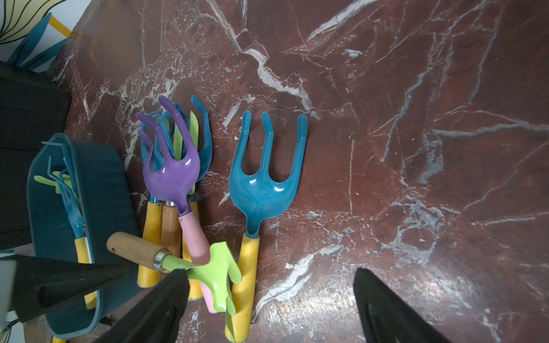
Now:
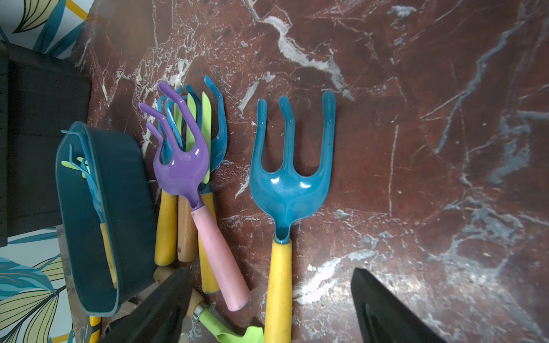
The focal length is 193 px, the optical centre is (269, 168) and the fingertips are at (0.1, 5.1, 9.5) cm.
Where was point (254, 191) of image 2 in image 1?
[233, 192]
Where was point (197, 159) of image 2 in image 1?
[188, 167]
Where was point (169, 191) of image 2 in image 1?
[157, 197]
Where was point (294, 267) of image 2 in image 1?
[273, 266]
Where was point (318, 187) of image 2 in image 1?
[288, 191]
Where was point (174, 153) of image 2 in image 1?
[165, 161]
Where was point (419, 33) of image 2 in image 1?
[365, 70]
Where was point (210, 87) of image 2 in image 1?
[196, 105]
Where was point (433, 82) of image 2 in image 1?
[376, 107]
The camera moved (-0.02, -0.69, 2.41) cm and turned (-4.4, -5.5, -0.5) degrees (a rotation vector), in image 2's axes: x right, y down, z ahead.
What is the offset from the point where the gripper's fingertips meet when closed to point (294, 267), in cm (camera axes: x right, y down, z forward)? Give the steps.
Same point in image 1: (273, 266)
Lens distortion: small
With the camera's turn undone = (273, 266) rotated by (4.4, 5.5, 0.5) degrees = (290, 249)
Parallax in y = 249 - 267 = -18 px
Pixels from centre = 249 - 168 = 81 px
Depth = (focal length * move down - pixels from centre * move ahead) / parallax = (193 * (-0.69) - 81 * 2.41) / (-18) = (-133.17 - 195.21) / (-18) = -328.38 / (-18) = 18.2 cm
Right of the camera ≈ 2.3 cm
Down from the camera ≈ 8.7 cm
From the fingertips = (right, down, depth) - fingertips = (2.3, 8.7, 18.2) - (0.1, 5.1, 9.5) = (2.2, 3.6, 8.7) cm
Between the fingers? no
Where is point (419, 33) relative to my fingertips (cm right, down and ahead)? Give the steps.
Same point in image 1: (365, 70)
Lens distortion: small
With the camera's turn undone = (365, 70) rotated by (4.4, 5.5, 0.5) degrees = (395, 45)
Parallax in x = 395 - 419 = -24 px
Pixels from centre = 395 - 269 = 126 px
Depth = (focal length * move right - pixels from centre * move ahead) / parallax = (193 * (-0.02) - 126 * 2.41) / (-24) = (-3.86 - 303.66) / (-24) = -307.52 / (-24) = 12.8 cm
Right of the camera ≈ 10.0 cm
Down from the camera ≈ -8.4 cm
From the fingertips = (right, down, depth) - fingertips = (10.0, -8.4, 12.8) - (0.1, 5.1, 9.5) = (9.9, -13.5, 3.3) cm
Between the fingers? no
